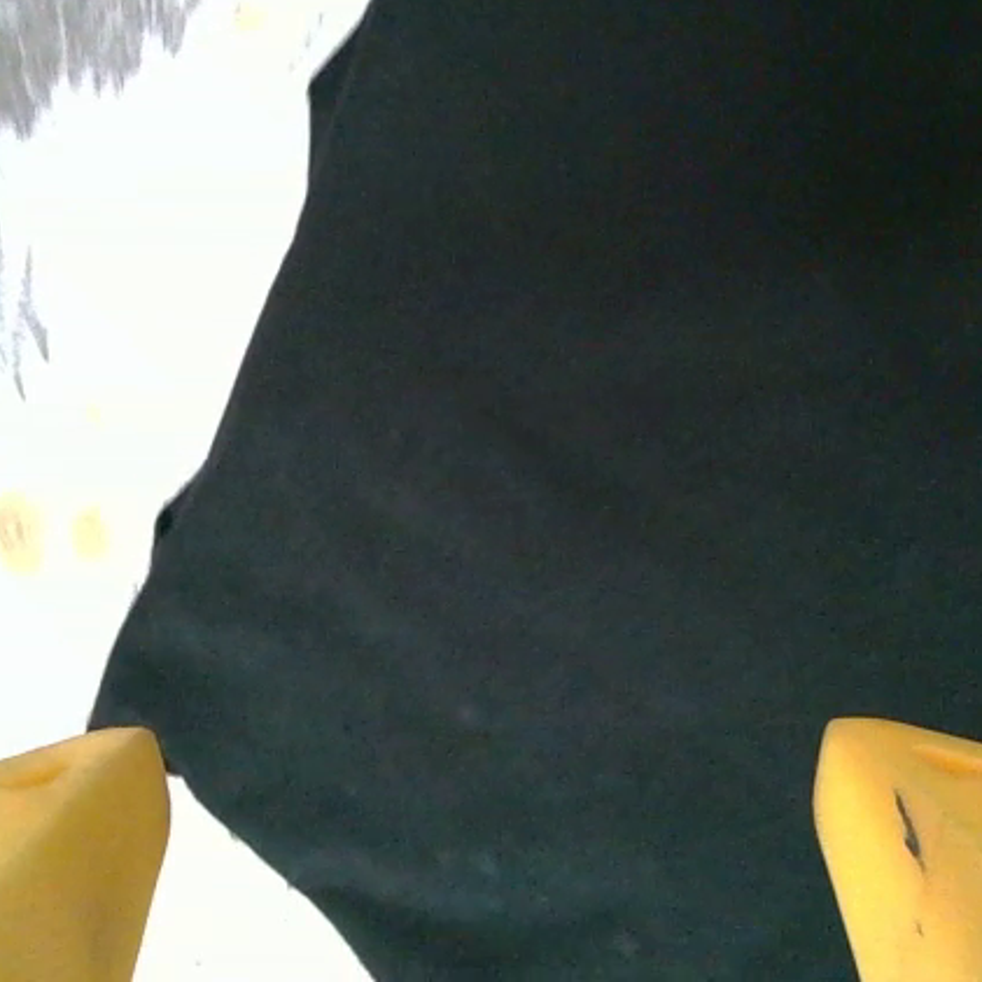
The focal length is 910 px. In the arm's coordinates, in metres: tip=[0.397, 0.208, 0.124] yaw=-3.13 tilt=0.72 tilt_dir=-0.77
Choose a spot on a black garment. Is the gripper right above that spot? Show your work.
Black garment: at (724, 386)
Going straight down, the gripper lands at: (747, 626)
Error right in the picture ≈ -0.003 m
Error up in the picture ≈ 0.046 m
Picture right, in the arm's axes = (cos(yaw), sin(yaw)) = (cos(-3.13), sin(-3.13)) = (-1.000, -0.012)
Picture up, in the arm's axes = (-sin(yaw), cos(yaw)) = (0.012, -1.000)
Move = error right · picture right + error up · picture up = -0.003 · (-1.000, -0.012) + 0.046 · (0.012, -1.000) = (0.004, -0.046) m
New position = tip + move = (0.397, 0.208) + (0.004, -0.046) = (0.401, 0.162) m
Length of the move = √(0.004² + (-0.046)²) = 0.046 m
Lined up (within 0.02 m)? 0.046 ≥ 0.02, so no
